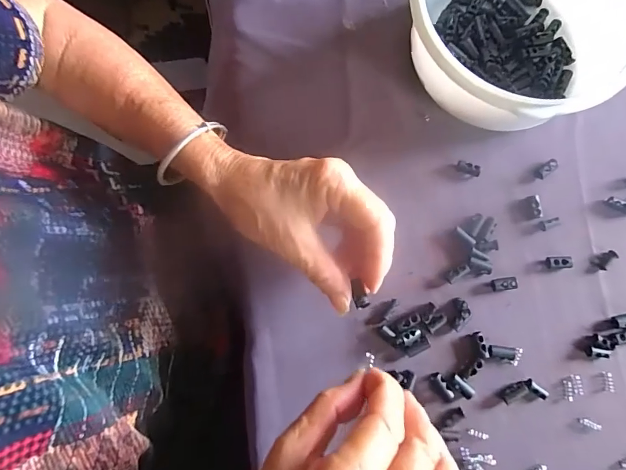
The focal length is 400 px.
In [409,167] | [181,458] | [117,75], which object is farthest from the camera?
[181,458]

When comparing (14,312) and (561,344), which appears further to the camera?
(561,344)

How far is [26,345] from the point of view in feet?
0.789

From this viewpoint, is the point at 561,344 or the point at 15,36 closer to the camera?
the point at 15,36

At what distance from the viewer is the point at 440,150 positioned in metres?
0.308

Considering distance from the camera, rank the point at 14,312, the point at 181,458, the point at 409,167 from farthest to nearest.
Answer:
the point at 181,458 > the point at 409,167 > the point at 14,312

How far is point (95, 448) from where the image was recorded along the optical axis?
268 mm

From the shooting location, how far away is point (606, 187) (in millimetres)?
294

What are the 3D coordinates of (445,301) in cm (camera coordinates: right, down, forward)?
(10.1, 4.9, 29.7)

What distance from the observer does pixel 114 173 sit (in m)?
0.376

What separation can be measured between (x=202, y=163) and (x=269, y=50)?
13.3 cm

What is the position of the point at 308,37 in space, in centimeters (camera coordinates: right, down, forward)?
(-0.2, -16.7, 32.4)

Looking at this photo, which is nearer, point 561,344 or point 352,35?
point 561,344

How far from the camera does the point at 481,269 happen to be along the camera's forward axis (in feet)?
0.956

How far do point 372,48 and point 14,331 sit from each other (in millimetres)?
302

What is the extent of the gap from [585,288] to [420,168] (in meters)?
0.156

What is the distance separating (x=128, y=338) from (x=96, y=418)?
0.059 meters

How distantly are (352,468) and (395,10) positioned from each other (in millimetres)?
333

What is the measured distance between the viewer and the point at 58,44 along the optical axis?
275 mm

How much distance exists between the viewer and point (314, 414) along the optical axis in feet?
0.713

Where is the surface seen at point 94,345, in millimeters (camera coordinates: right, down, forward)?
(-136, 68, 279)

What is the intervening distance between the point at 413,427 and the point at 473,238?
0.149 meters

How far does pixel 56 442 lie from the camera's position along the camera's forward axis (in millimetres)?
247
